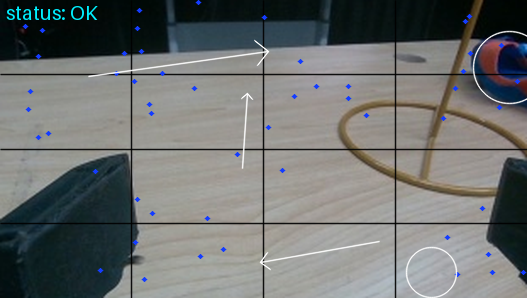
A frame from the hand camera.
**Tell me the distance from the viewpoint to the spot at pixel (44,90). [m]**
roughly 0.375 metres

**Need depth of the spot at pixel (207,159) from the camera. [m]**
roughly 0.272 metres

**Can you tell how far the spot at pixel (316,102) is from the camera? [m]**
roughly 0.379 metres

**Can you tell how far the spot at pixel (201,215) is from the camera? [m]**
roughly 0.218 metres

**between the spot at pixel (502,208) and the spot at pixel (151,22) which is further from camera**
the spot at pixel (151,22)

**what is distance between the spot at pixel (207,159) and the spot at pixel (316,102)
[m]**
roughly 0.154 metres

